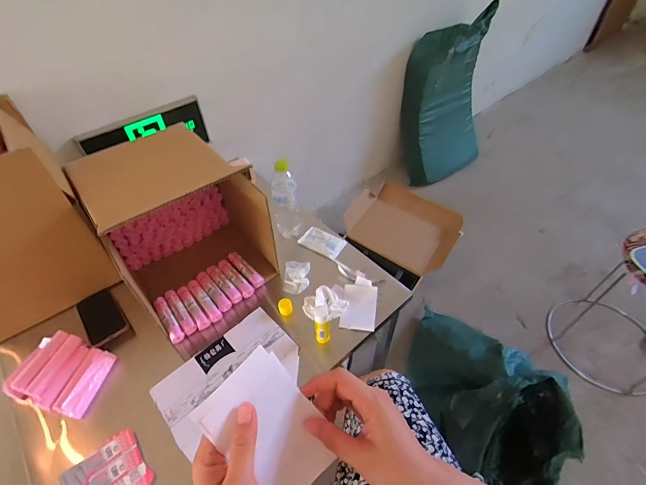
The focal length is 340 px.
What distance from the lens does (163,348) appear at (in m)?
0.83

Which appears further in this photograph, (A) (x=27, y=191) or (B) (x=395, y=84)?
(B) (x=395, y=84)

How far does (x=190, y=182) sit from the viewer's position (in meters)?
0.74

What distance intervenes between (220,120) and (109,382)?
41.94 inches

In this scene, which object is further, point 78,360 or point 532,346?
point 532,346

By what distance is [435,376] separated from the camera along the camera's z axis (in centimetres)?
100.3

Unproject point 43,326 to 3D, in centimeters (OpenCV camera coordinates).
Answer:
(-65.9, 19.8, 80.8)

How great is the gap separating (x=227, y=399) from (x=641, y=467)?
53.71 inches

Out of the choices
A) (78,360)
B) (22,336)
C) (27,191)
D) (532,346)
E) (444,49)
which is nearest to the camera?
(27,191)

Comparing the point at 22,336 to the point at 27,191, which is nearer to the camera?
the point at 27,191

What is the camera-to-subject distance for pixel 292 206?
0.92 m

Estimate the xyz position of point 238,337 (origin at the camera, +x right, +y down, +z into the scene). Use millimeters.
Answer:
(-191, 215, 771)

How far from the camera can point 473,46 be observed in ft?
5.66

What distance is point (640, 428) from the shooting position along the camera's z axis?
1.13m

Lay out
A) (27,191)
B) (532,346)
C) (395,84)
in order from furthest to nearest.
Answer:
(395,84) > (532,346) > (27,191)

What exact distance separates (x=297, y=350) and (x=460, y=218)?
105.4 cm

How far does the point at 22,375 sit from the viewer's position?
2.232 feet

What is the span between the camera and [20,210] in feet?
2.15

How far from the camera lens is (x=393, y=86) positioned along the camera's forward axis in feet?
5.96

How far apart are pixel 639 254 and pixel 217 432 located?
3.947 ft

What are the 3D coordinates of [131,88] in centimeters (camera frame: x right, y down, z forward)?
(-54.8, -44.0, 97.8)

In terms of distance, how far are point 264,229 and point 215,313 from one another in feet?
0.74

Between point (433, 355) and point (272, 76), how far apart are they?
127.9 centimetres
